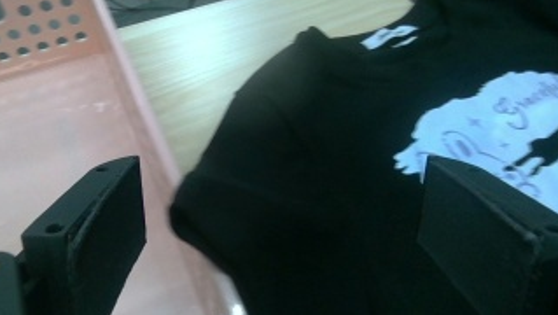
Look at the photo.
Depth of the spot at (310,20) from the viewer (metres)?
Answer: 0.366 metres
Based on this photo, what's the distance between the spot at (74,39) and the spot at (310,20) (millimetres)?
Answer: 212 millimetres
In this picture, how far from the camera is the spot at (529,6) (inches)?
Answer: 15.0 inches
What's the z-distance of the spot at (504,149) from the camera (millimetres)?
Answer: 286 millimetres
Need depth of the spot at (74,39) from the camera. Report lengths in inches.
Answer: 11.6 inches
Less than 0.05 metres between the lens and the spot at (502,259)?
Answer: No
